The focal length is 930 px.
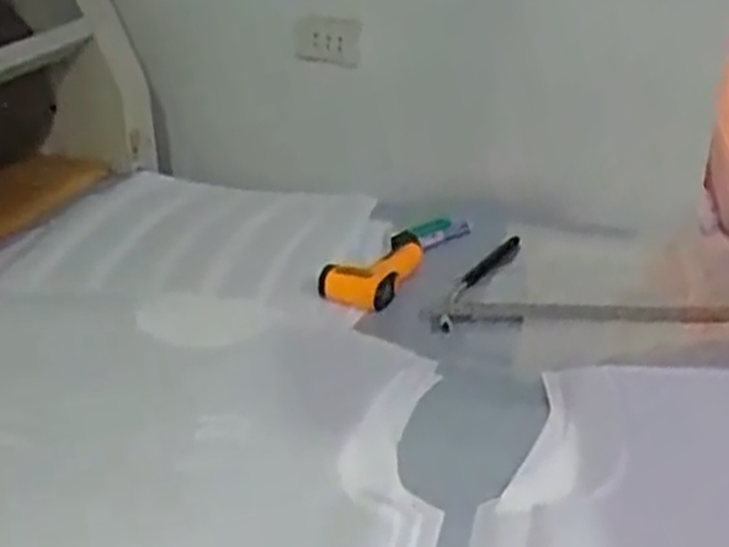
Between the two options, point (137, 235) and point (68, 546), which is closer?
point (68, 546)

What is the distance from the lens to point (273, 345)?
1027 mm

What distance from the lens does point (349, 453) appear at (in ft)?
2.847

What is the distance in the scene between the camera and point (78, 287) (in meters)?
1.110

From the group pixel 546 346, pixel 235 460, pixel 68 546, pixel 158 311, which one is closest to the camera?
pixel 68 546

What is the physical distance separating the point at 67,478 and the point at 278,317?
0.341 metres

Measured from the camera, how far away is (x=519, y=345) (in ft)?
3.303

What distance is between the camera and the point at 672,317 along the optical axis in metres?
1.068

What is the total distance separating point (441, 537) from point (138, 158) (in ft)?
2.828

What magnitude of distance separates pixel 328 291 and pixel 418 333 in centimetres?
11.5

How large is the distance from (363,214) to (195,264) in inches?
9.77

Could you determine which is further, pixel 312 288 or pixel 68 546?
pixel 312 288

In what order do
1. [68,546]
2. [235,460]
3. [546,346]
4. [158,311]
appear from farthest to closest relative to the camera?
[158,311] → [546,346] → [235,460] → [68,546]

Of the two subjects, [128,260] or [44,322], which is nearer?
[44,322]

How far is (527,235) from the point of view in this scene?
124.6cm

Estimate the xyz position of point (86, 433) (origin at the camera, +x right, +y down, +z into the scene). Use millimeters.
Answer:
(-263, 151, 879)

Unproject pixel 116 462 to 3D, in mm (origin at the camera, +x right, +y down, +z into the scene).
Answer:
(-227, 173, 847)

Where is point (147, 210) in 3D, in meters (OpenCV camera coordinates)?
(-0.303, -0.088, 1.293)

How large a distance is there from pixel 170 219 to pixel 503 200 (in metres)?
0.457

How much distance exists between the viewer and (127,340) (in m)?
1.017

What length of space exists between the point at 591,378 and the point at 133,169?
2.589 ft

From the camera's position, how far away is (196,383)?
3.123 ft

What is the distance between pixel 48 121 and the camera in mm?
1413
